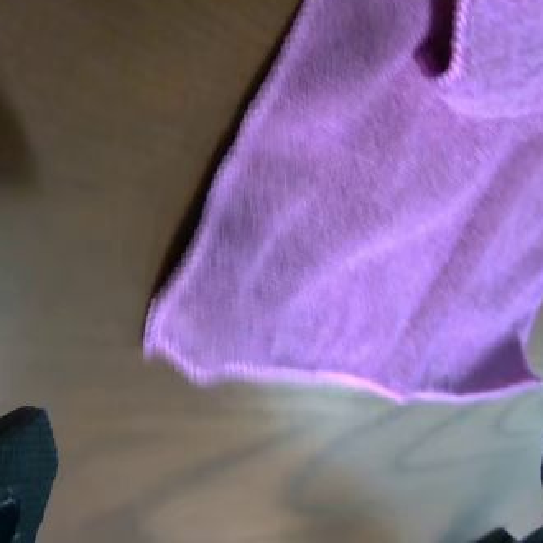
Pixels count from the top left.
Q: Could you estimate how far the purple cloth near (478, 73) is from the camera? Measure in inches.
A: Approximately 7.8 inches.
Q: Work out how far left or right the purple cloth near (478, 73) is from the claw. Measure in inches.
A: Probably 2.7 inches to the right.
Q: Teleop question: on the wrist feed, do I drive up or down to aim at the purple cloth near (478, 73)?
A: Up, as the camera sees it.
